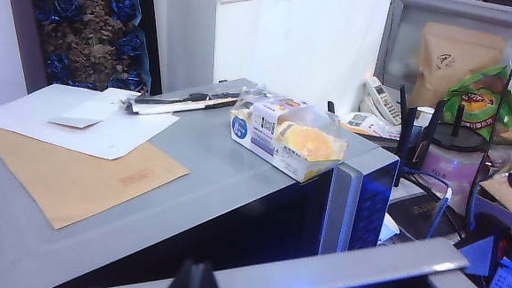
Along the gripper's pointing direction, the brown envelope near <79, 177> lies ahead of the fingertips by 26.0 centimeters.
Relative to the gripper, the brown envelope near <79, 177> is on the left.
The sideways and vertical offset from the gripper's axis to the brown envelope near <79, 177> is 15.4 centimeters to the left and 18.4 centimeters down.
